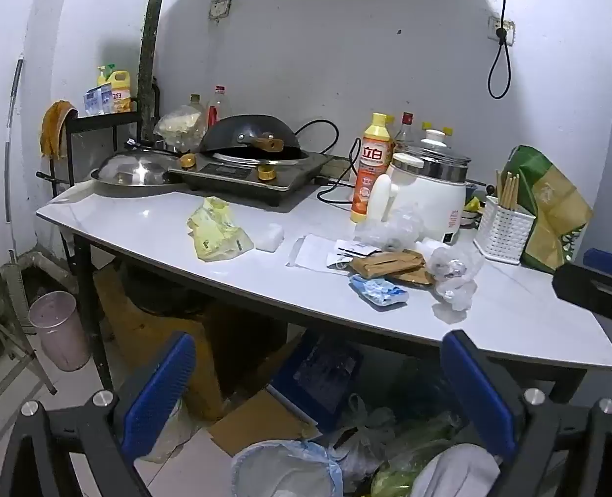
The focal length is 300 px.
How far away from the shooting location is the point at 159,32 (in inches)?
37.72

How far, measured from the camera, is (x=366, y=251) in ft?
1.494

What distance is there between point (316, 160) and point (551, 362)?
28.75 inches

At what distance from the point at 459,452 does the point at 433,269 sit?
34.1 centimetres

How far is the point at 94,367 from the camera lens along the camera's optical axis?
3.116ft

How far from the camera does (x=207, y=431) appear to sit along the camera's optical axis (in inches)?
32.63

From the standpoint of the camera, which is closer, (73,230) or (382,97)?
(73,230)

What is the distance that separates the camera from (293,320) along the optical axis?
38.6cm

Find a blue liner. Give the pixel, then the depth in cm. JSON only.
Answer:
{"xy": [286, 486], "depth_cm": 63.0}

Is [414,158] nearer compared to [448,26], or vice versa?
[414,158]

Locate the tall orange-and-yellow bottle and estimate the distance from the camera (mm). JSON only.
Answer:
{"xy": [373, 167], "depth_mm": 581}

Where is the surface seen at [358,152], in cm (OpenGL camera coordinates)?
(16.1, 29.8, -89.4)

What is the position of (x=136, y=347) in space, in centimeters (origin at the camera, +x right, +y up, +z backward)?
(-52.5, -30.4, -79.3)

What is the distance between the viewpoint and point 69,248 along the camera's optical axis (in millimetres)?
998

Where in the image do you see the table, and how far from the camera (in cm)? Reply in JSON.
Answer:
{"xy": [164, 226], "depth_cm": 53.2}

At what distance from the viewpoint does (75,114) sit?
700 millimetres

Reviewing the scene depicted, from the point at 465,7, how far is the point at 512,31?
0.168 metres

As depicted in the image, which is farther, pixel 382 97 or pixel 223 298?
pixel 382 97

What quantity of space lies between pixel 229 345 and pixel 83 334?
743 mm

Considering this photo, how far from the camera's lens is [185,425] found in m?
0.754
